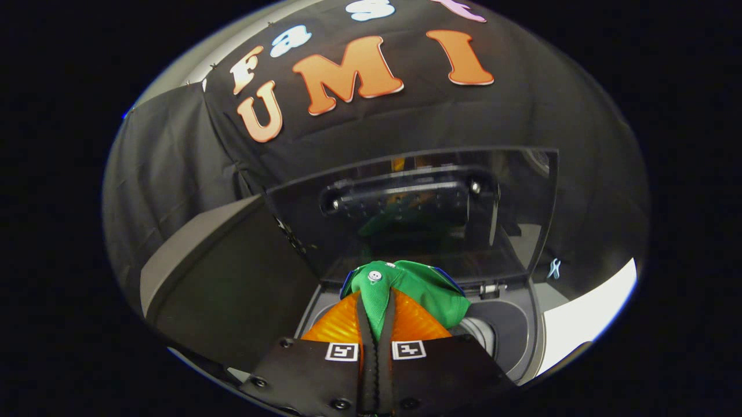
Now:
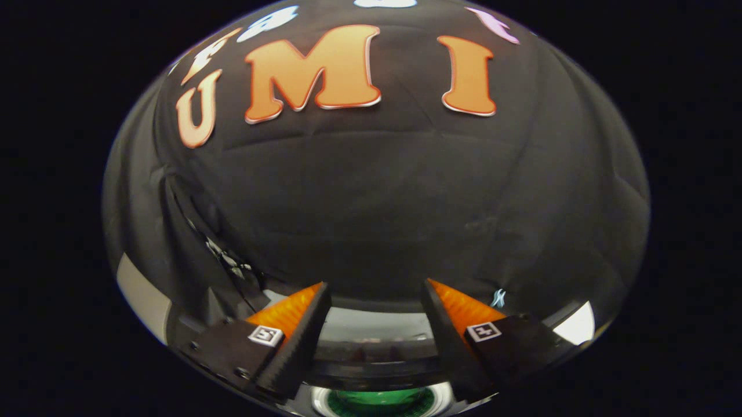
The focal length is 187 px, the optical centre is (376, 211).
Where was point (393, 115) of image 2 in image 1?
[417, 95]
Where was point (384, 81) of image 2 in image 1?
[401, 73]
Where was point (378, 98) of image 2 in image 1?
[402, 85]
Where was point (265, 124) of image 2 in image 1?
[326, 115]
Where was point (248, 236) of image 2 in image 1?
[317, 211]
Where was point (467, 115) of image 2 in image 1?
[473, 86]
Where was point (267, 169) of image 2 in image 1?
[334, 148]
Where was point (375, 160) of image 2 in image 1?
[415, 128]
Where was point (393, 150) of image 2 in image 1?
[425, 119]
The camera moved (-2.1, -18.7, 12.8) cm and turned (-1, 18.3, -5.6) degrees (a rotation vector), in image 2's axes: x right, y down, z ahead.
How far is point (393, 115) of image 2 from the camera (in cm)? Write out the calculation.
Match in image 1: (417, 95)
Lens distortion: too large to triangulate
Depth by eye ≈ 40.7 cm
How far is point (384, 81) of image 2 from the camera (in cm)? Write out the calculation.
Match in image 1: (401, 73)
Lens distortion: too large to triangulate
Depth by eye ≈ 35.0 cm
